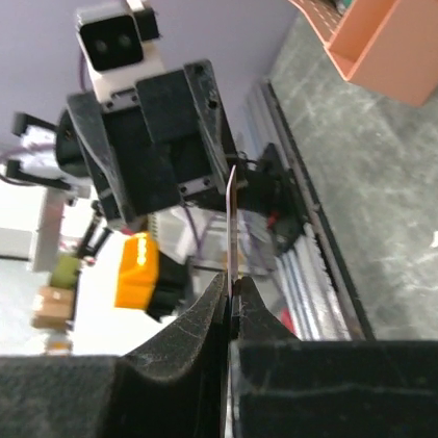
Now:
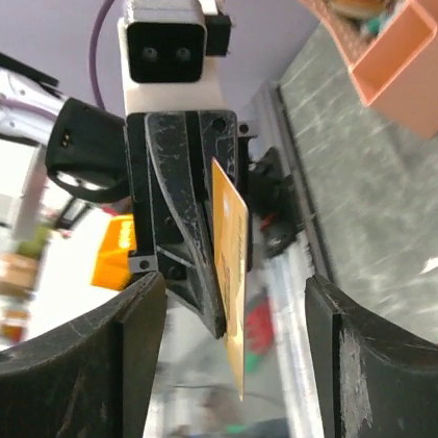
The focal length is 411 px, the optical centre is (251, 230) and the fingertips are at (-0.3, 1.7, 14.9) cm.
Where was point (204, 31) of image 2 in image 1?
[133, 20]
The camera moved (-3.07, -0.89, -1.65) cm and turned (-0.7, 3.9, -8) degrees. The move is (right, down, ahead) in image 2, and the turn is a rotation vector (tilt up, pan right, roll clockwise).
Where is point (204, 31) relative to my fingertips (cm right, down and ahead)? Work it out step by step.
Same point in image 1: (133, 20)
Lens distortion: small
Without the rotation = (133, 20) rotated by (0.7, -3.9, 8) degrees = (133, -7)
Shift in x = 133 - 204 = -71 px
Pixels from centre = 133 - 251 = -118 px
Depth = (focal length * move right - pixels from centre * move ahead) / shift = (411 * (-3.07) - (-118) * (-1.65)) / (-71) = (-1261.77 - 194.7) / (-71) = -1456.47 / (-71) = 20.5 cm
Right of the camera = (x - centre x) * depth / focal length = (204 - 251) * 20.5 / 411 = -2.3 cm
Down from the camera = (y - centre y) * depth / focal length = (31 - 230) * 20.5 / 411 = -9.9 cm
From the fingertips = (right, down, depth) - fingertips = (-2.3, -9.9, 20.5) - (-0.3, 1.7, 14.9) = (-2.0, -11.6, 5.6) cm
If I closed now, would that point be between the fingertips? no
